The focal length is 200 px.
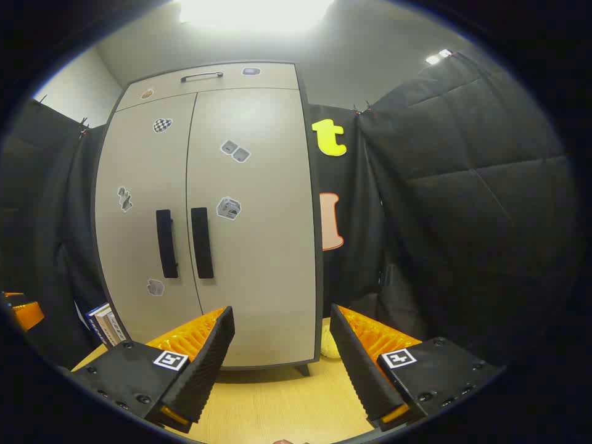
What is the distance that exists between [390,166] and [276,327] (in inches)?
31.61

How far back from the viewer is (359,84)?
1.054m

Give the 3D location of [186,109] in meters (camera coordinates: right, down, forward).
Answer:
(-0.240, -0.293, 0.329)

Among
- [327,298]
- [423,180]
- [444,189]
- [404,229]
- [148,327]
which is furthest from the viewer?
[327,298]

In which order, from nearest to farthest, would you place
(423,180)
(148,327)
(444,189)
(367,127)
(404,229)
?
(148,327) < (444,189) < (423,180) < (404,229) < (367,127)

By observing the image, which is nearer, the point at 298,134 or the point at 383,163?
the point at 298,134

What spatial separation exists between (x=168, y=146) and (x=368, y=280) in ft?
3.688

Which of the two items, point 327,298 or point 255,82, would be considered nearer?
point 255,82

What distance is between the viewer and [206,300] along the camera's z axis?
0.341m

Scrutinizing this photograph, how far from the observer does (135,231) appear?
12.25 inches

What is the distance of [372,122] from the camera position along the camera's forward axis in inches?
32.27

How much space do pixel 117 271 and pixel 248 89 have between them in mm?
567

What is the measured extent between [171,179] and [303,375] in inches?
25.12

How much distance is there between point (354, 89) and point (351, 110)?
35.4 cm

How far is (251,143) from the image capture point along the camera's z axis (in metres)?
0.362

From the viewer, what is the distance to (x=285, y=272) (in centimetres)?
37.6

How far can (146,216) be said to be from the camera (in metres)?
0.317

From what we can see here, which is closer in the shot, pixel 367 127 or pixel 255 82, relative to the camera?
pixel 255 82

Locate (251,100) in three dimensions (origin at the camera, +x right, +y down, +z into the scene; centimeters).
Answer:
(-9.4, -31.0, 36.0)

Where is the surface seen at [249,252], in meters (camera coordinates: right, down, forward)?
(-0.087, 0.065, 0.362)

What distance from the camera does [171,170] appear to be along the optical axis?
0.328 m

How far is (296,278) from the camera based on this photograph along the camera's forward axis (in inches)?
15.01

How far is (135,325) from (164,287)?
7.27 inches
